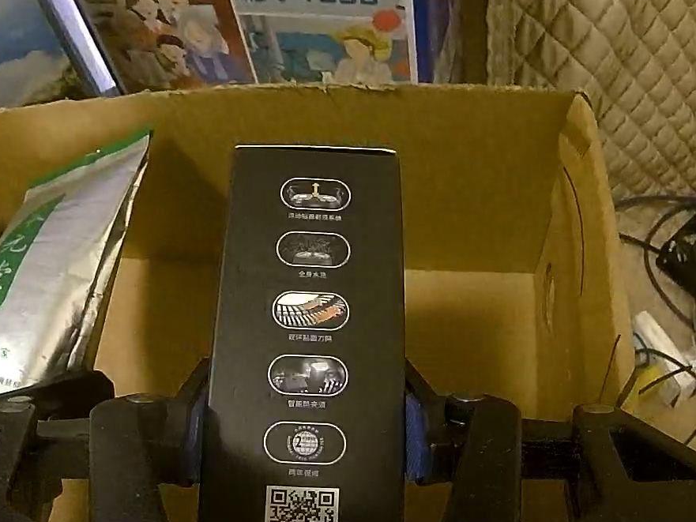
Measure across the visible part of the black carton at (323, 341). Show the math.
Actual size: about 3.8 cm
Edge pixels: (214, 339), (403, 343)
Size in the image = sqrt((403 - 214)^2 + (343 - 339)^2) = 189 px
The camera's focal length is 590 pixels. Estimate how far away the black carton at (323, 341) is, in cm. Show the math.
Distance from the camera = focal length * actual size / size in the image = 590 * 3.8 / 189 = 11.9 cm
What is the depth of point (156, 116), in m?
0.23
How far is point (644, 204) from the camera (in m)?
0.62
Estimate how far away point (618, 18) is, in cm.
39.0
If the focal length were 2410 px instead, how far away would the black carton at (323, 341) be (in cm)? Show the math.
Distance from the camera = focal length * actual size / size in the image = 2410 * 3.8 / 189 = 48.5 cm
